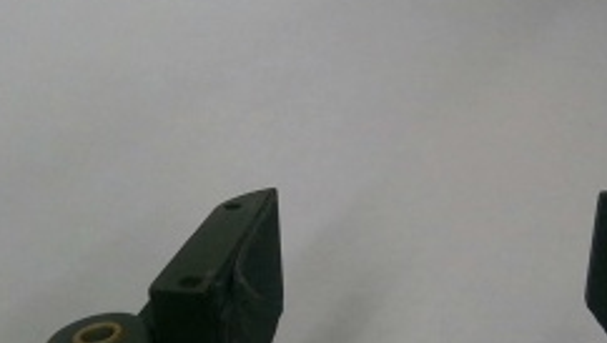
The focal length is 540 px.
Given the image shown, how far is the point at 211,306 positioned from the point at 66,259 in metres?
0.10

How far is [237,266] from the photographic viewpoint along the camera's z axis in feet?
0.26

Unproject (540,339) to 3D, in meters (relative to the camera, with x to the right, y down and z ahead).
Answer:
(0.074, 0.052, 0.157)

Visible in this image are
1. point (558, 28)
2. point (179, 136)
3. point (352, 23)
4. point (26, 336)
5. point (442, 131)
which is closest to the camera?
point (26, 336)

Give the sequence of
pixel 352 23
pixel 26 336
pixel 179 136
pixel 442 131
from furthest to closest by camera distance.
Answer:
pixel 352 23 > pixel 442 131 > pixel 179 136 > pixel 26 336

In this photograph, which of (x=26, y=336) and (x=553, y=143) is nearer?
(x=26, y=336)

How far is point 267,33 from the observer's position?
21.6 cm

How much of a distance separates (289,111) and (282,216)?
0.142ft

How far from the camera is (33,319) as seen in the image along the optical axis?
0.14 m

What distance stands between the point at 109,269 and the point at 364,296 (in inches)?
2.79

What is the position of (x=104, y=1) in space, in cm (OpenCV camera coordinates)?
(-7.0, -6.0, 21.2)

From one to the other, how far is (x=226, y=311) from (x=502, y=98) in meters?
0.18

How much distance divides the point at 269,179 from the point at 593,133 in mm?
138

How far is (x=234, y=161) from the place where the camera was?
0.588 feet

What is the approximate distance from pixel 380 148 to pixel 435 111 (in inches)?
1.25

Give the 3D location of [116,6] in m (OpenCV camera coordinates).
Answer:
(-0.065, -0.059, 0.211)

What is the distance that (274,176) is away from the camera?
178mm

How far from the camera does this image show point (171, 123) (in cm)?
18.4

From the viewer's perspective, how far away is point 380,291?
160 millimetres

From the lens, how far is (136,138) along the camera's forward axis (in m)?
0.18

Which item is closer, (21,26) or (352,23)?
(21,26)

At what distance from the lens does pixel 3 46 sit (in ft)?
0.63

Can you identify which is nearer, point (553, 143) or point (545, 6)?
point (553, 143)
